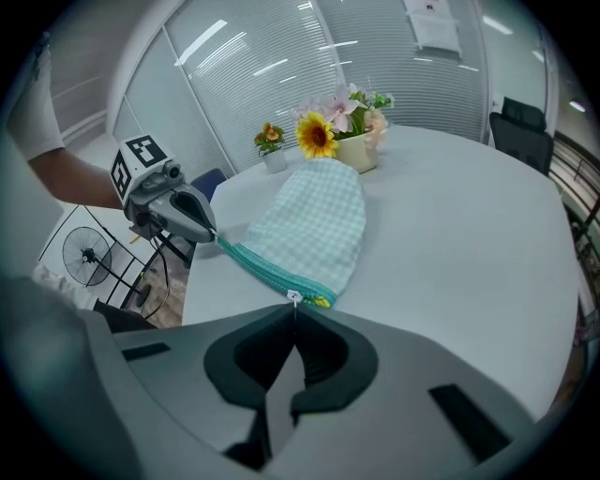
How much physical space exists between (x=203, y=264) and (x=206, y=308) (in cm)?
9.3

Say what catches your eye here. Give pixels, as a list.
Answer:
- zipper band [259,266]

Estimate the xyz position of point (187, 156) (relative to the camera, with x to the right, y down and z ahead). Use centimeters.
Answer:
(-127.5, -92.0, 124.8)

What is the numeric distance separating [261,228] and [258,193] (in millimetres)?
219

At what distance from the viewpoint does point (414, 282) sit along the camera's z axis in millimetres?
109

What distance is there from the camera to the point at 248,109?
0.844m

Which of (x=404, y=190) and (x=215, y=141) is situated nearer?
(x=404, y=190)

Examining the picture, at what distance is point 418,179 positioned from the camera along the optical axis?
208 millimetres

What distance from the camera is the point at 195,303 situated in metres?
0.168

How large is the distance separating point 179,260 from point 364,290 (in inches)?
101.18

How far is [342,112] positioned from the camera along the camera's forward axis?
0.592ft

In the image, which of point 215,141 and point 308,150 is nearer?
point 308,150

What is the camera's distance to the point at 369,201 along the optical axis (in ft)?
0.680

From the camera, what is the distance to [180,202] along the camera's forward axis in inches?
7.51

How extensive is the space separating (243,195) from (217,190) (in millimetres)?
282

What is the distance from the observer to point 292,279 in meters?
0.137

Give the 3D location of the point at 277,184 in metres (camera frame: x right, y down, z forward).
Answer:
(-0.059, -0.143, 0.372)

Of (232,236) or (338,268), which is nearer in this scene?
(338,268)
